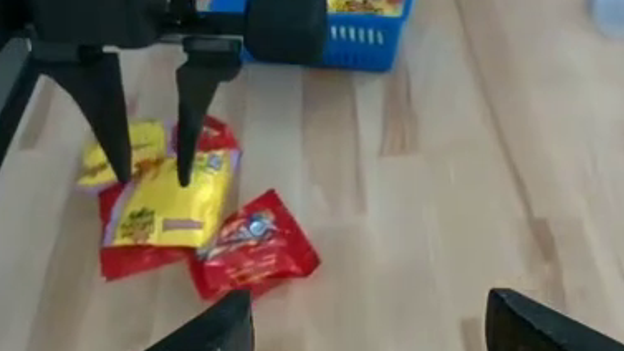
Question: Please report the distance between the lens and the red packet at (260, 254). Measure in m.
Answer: ~0.323 m

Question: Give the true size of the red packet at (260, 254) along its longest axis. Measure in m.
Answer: ~0.074 m

